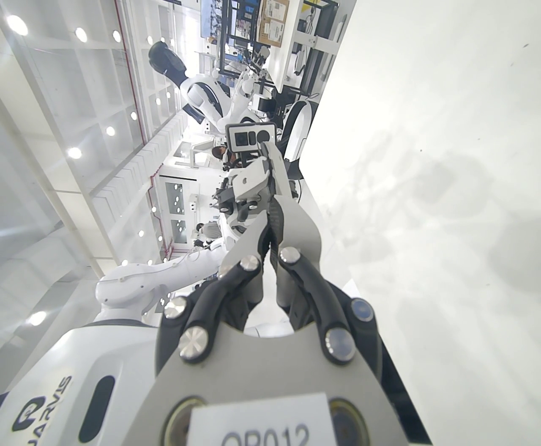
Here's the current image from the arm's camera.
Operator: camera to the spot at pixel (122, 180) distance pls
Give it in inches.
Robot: The depth is 180.8 in.
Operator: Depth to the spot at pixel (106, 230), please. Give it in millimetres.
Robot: 4477 mm, roughly.
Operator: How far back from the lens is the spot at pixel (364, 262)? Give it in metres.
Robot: About 0.279 m from the camera.
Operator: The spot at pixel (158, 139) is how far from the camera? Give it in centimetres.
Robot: Roughly 528.5 cm from the viewpoint.
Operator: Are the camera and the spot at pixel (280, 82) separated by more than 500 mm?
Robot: yes
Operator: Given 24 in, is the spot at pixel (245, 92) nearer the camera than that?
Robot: no
